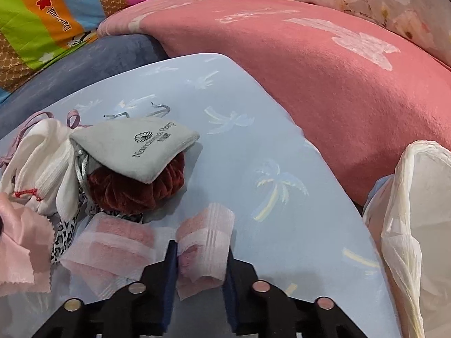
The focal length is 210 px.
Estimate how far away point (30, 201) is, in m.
0.136
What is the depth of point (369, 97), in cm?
18.6
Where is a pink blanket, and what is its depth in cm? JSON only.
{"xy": [362, 91], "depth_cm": 19.0}
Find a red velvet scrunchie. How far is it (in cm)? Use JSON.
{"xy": [114, 191], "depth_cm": 12.2}
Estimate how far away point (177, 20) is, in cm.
37.5
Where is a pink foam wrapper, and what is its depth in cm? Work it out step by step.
Location: (204, 236)
Edges: (193, 294), (209, 206)
Size in the image = √((209 - 193)² + (294 - 206)²) = 89 px
True size ≈ 4.7 cm
Distance from the camera = focal length × true size / size in the image = 210 × 4.7 / 89 = 11.1 cm
